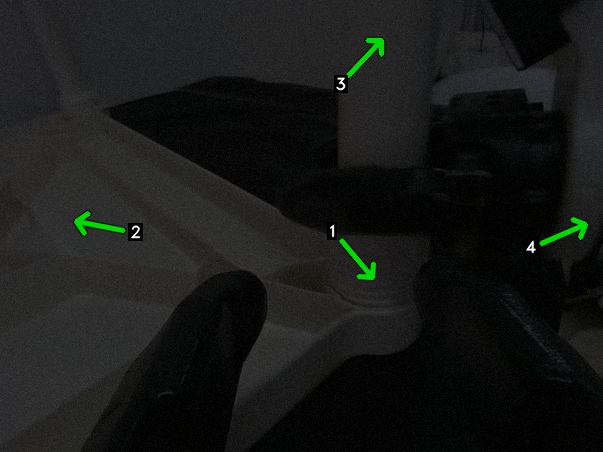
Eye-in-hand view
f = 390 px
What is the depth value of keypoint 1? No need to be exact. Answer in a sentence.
Keypoint 1 sits about 17 cm away.
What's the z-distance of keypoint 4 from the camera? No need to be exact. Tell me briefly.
Depth: 12 cm.
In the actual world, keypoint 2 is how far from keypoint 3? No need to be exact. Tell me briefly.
Roughly 27 cm in a straight line.
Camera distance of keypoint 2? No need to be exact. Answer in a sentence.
It's 29 cm away.
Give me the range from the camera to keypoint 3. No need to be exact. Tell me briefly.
13 cm.
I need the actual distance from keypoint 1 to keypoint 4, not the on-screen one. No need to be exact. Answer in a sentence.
That's roughly 8 cm.
